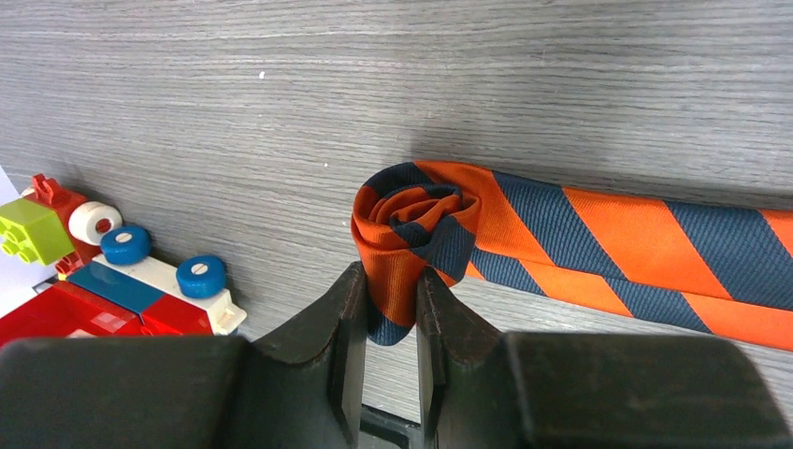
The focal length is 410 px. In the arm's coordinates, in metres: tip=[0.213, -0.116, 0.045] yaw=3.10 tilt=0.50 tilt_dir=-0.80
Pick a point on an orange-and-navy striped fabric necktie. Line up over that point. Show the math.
Orange-and-navy striped fabric necktie: at (681, 264)
Spot straight below the gripper: (389, 275)
Error right in the picture ≈ 0.093 m
Error up in the picture ≈ 0.016 m
Picture right, in the arm's axes = (cos(yaw), sin(yaw)) = (cos(3.10), sin(3.10)) = (-0.999, 0.042)
Picture up, in the arm's axes = (-sin(yaw), cos(yaw)) = (-0.042, -0.999)
Move = error right × picture right + error up × picture up = 0.093 × (-0.999, 0.042) + 0.016 × (-0.042, -0.999) = (-0.094, -0.012) m
Goal = tip + move = (0.213, -0.116) + (-0.094, -0.012) = (0.119, -0.128) m
Length of the move = √((-0.094)² + (-0.012)²) = 0.095 m
Lined up already (within 0.02 m)? 0.095 ≥ 0.02, so no
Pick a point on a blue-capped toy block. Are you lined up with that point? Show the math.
Blue-capped toy block: at (97, 278)
Spot straight below the gripper: (389, 275)
Error right in the picture ≈ -0.201 m
Error up in the picture ≈ -0.063 m
Picture right, in the arm's axes = (cos(yaw), sin(yaw)) = (cos(3.10), sin(3.10)) = (-0.999, 0.042)
Picture up, in the arm's axes = (-sin(yaw), cos(yaw)) = (-0.042, -0.999)
Move = error right × picture right + error up × picture up = -0.201 × (-0.999, 0.042) + (-0.063) × (-0.042, -0.999) = (0.203, 0.054) m
Goal = tip + move = (0.213, -0.116) + (0.203, 0.054) = (0.416, -0.062) m
Length of the move = √(0.203² + 0.054²) = 0.210 m
Lined up (within 0.02 m)? 0.210 ≥ 0.02, so no
